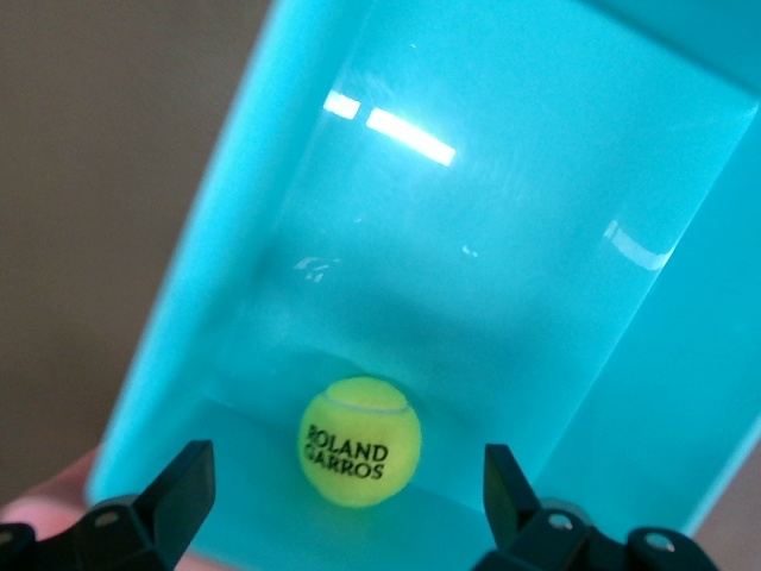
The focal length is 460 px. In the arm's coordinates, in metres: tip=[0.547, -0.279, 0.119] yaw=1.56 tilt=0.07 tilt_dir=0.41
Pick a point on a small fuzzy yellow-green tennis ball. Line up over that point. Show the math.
Small fuzzy yellow-green tennis ball: at (360, 439)
Going straight down, the gripper lands at: (358, 350)
Offset right in the image ≈ 0.001 m
Offset up in the image ≈ -0.029 m
Image right, in the arm's axes = (cos(yaw), sin(yaw)) = (cos(1.56), sin(1.56)) = (0.011, 1.000)
Image up, in the arm's axes = (-sin(yaw), cos(yaw)) = (-1.000, 0.011)
Move = offset right · image right + offset up · image up = 0.001 · (0.011, 1.000) + (-0.029) · (-1.000, 0.011) = (0.029, 0.001) m
Goal = tip + move = (0.547, -0.279) + (0.029, 0.001) = (0.576, -0.278) m
Distance to move = √(0.029² + 0.001²) = 0.029 m
Lined up before the move (within 0.02 m)? 0.029 ≥ 0.02, so no
